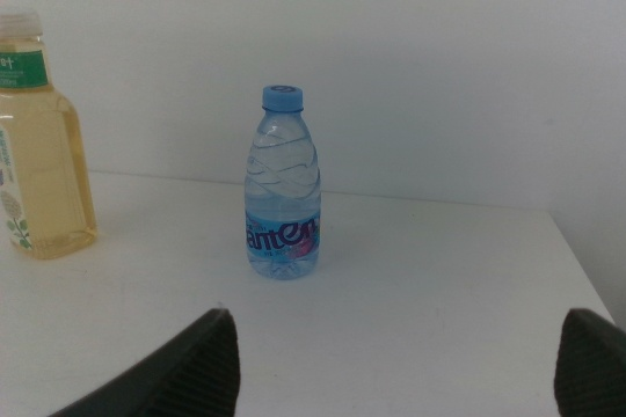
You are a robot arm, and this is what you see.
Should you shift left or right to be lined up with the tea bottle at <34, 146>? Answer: left
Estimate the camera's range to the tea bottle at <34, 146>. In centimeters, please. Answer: 42.3
